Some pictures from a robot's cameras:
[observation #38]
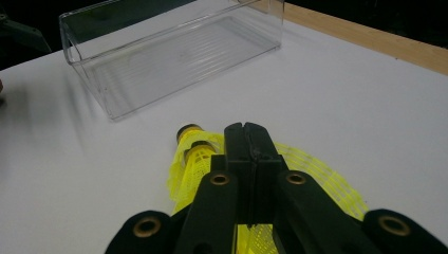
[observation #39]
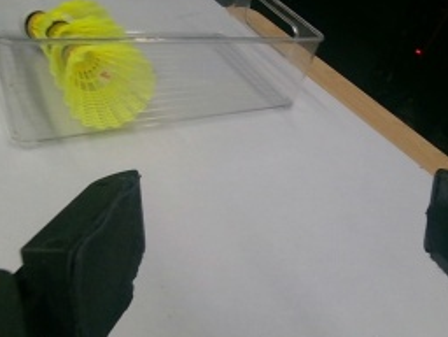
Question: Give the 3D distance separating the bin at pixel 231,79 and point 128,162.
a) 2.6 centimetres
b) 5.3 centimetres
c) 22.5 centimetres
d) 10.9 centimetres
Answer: d) 10.9 centimetres

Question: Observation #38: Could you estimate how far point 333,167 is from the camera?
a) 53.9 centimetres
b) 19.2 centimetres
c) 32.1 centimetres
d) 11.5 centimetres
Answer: b) 19.2 centimetres

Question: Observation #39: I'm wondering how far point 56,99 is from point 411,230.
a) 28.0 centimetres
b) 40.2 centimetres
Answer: a) 28.0 centimetres

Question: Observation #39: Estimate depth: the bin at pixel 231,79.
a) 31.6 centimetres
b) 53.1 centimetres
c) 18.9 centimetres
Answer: a) 31.6 centimetres

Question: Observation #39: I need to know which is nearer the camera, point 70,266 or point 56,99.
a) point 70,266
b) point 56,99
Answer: a) point 70,266

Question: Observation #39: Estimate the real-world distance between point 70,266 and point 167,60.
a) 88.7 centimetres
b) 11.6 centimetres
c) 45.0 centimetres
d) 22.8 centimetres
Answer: d) 22.8 centimetres

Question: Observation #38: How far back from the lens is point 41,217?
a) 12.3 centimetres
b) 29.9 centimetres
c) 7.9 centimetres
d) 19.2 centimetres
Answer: d) 19.2 centimetres

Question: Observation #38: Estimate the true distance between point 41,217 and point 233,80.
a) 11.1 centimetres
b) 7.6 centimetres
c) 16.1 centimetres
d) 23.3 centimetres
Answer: d) 23.3 centimetres

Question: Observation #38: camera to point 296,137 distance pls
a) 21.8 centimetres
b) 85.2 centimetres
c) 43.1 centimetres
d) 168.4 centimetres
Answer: a) 21.8 centimetres

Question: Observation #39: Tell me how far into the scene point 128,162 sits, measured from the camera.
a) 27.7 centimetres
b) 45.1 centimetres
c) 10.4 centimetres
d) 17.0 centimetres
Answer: a) 27.7 centimetres

